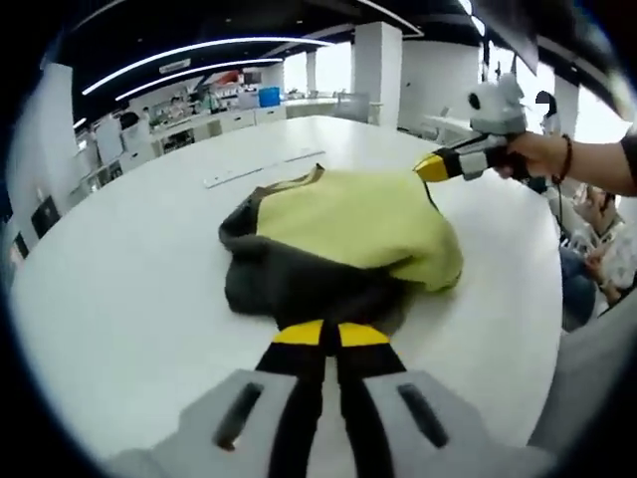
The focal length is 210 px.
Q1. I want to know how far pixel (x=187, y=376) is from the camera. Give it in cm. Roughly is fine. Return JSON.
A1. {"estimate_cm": 11}

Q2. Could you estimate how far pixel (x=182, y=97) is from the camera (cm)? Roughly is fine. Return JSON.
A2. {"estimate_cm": 390}

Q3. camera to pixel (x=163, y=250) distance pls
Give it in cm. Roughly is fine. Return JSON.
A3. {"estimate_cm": 22}

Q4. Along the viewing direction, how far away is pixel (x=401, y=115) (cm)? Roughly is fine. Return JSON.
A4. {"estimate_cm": 446}

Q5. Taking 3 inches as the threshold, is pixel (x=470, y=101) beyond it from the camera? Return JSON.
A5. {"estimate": true}

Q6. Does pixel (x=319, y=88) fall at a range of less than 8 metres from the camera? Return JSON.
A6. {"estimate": true}

